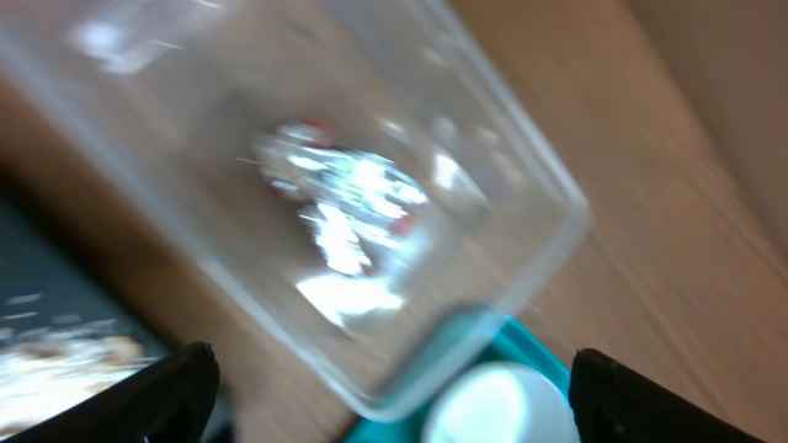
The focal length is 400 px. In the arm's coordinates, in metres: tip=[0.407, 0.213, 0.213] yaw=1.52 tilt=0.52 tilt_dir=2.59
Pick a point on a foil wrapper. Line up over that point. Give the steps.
Foil wrapper: pixel (360, 198)
Where the gripper would land: (318, 264)
Error right in the image ≈ 0.028 m
Error up in the image ≈ 0.048 m
Image right, in the arm's axes = (cos(yaw), sin(yaw)) = (cos(1.52), sin(1.52)) = (0.051, 0.999)
Image up, in the arm's axes = (-sin(yaw), cos(yaw)) = (-0.999, 0.051)
Move = error right * image right + error up * image up = 0.028 * (0.051, 0.999) + 0.048 * (-0.999, 0.051) = (-0.047, 0.030) m
Goal = tip + move = (0.407, 0.213) + (-0.047, 0.030) = (0.360, 0.243) m
Length of the move = sqrt((-0.047)^2 + 0.030^2) = 0.056 m
Already lined up (within 0.02 m)? 0.056 >= 0.02, so no
